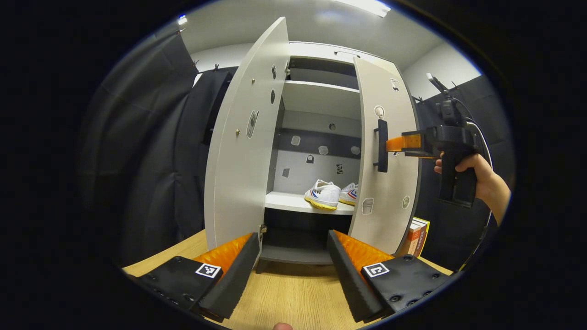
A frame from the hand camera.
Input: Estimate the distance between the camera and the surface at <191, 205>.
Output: I'd say 75.3 centimeters.
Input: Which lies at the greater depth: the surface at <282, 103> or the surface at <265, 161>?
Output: My answer is the surface at <282, 103>.
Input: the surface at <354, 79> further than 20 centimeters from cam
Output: Yes
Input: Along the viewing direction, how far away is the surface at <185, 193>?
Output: 72.2 centimeters from the camera.
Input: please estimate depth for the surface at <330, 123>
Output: 66.5 centimeters or so.
